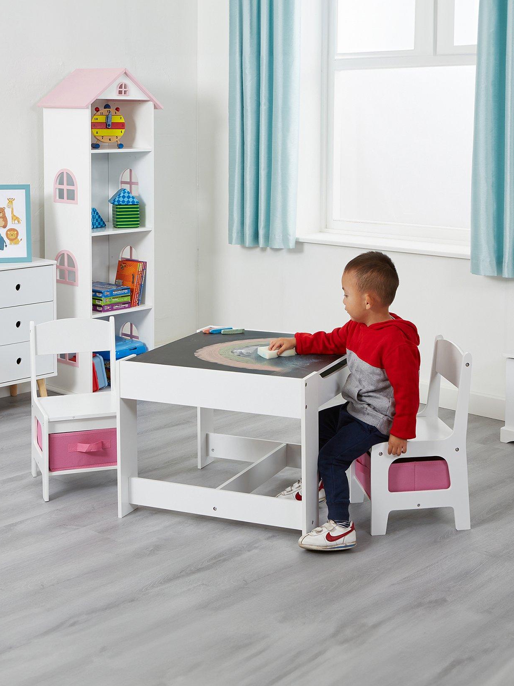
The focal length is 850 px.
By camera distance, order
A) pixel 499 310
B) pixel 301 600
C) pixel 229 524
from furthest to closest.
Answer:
1. pixel 499 310
2. pixel 229 524
3. pixel 301 600

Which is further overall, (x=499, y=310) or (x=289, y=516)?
(x=499, y=310)

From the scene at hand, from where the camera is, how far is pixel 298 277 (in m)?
4.48

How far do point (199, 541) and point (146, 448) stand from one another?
88 cm

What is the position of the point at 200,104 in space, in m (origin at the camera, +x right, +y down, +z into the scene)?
(-0.32, -1.34, 4.79)

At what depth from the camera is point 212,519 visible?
2679mm

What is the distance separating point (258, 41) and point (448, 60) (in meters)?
0.97

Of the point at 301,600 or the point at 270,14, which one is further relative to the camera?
the point at 270,14

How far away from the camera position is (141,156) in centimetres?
417

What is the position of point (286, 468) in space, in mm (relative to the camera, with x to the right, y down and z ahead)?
(108, 463, 3152)

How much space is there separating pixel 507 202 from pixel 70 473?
81.8 inches

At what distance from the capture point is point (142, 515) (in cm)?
270

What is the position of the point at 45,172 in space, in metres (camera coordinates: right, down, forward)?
(-0.99, -0.80, 3.98)

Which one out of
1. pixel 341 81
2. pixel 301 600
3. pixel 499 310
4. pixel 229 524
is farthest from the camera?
pixel 341 81

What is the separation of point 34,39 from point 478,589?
10.2 ft

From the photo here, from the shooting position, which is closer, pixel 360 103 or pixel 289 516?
pixel 289 516

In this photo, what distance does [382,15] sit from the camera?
4.20 meters

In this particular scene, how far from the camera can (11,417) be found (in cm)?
374

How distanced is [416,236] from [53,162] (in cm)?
178

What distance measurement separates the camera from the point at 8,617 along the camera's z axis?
208 centimetres

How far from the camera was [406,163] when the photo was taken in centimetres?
422

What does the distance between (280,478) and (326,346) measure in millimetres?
615

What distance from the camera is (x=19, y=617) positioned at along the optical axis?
2.08m
